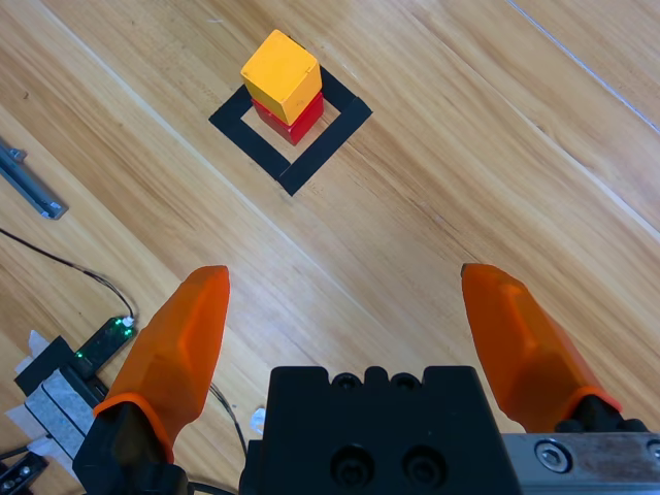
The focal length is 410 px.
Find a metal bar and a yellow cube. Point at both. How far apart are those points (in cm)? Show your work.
Metal bar: at (12, 169), depth ≈ 34.4 cm
Yellow cube: at (281, 74), depth ≈ 27.5 cm
Difference in the image plane ≈ 24.4 cm
Depth difference = 34.4 - 27.5 = 6.9 cm
Straight-line distance = √(difference in the image plane² + depth difference²) = √(24.4² + 6.9²) = 25.4 cm
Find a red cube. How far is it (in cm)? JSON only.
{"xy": [292, 133], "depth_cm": 32.6}
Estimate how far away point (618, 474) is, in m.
0.070
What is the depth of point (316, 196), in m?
0.350
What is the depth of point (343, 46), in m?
0.354
